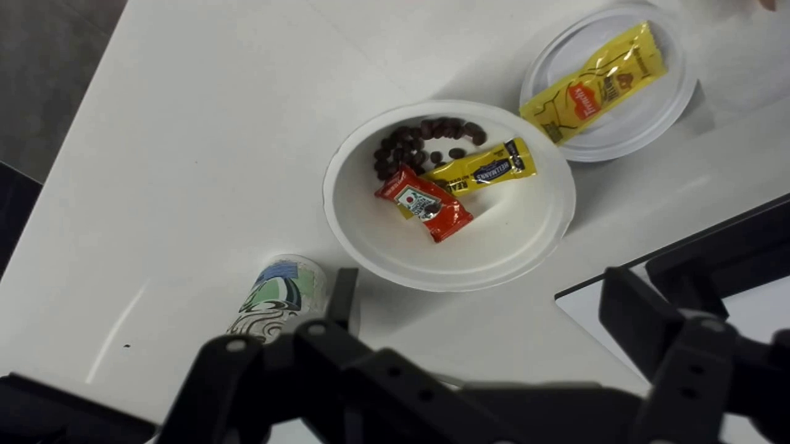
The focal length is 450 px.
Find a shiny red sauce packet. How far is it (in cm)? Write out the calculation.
Pixel: (429, 203)
Edges: (391, 178), (459, 230)
Size in pixels = √((459 − 391)² + (230 − 178)²) = 86 px
Actual size ≈ 6.4 cm
Depth = focal length × actual size / size in pixels = 450 × 6.4 / 86 = 33.5 cm
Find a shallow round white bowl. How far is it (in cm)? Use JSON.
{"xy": [513, 237], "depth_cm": 32.1}
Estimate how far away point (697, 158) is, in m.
0.299
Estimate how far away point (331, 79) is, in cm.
28.5
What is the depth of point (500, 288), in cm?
41.5
